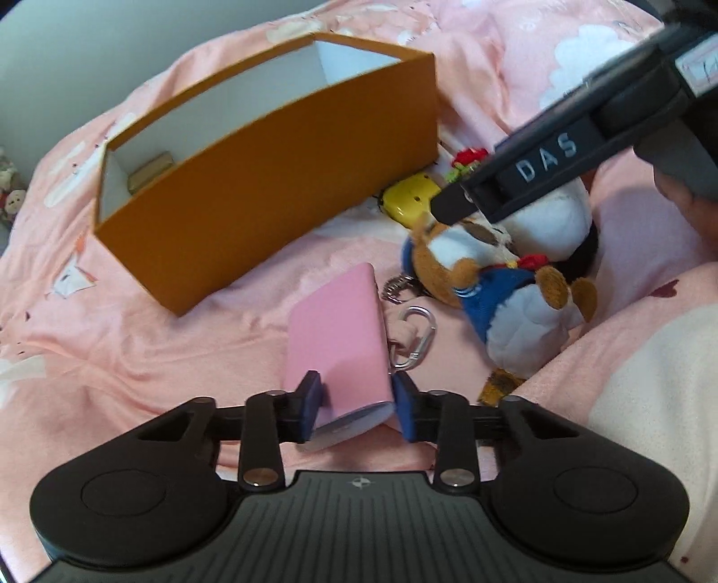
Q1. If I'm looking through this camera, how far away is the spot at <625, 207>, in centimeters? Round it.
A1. Somewhere near 17 centimeters.

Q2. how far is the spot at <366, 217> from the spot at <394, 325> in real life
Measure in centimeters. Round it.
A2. Roughly 12 centimeters in a straight line.

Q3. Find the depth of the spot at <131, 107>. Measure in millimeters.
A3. I'd estimate 505 millimeters.

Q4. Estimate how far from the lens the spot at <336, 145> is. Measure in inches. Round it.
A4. 9 inches.

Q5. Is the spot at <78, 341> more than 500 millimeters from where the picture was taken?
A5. No

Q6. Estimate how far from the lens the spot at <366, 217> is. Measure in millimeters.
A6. About 289 millimeters from the camera.

